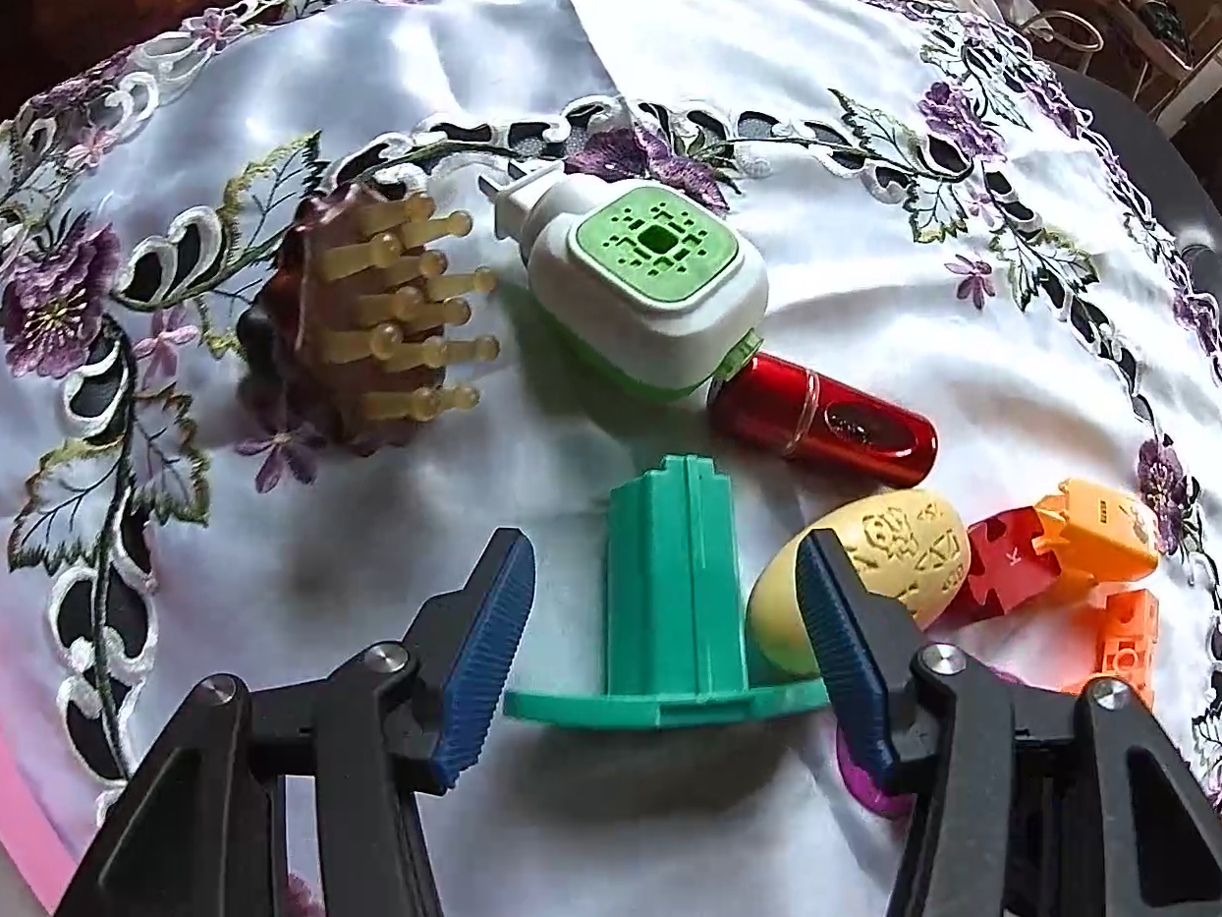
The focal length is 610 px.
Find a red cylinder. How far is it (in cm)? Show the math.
Position in the image: (822, 422)
Edges: (808, 464), (840, 383)
Size in the image = √((840 − 808)² + (464 − 383)²) = 87 px
Physical size ≈ 2.5 cm
Depth = focal length × physical size ÷ size in the image = 610 × 2.5 ÷ 87 = 17.5 cm
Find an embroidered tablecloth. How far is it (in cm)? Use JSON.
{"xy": [444, 68], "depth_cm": 20.8}
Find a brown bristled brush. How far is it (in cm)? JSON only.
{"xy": [365, 323], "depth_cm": 11.2}
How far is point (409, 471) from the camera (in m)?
0.144
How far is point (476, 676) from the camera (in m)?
0.078
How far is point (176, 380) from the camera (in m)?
0.133
